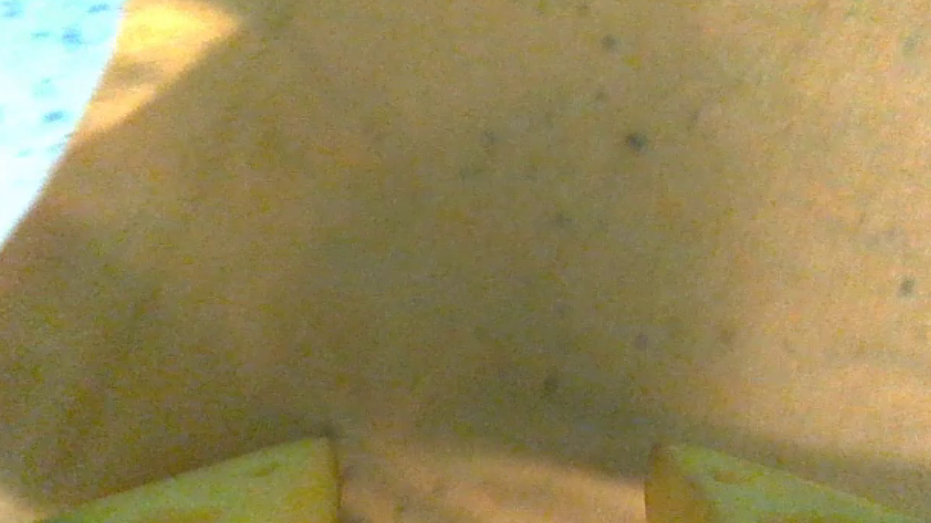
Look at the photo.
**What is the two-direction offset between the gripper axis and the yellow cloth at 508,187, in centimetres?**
right: 0.2 centimetres; up: 3.8 centimetres

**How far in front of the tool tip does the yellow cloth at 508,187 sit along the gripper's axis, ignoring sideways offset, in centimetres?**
approximately 2.6 centimetres

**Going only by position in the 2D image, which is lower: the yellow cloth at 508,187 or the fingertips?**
the fingertips

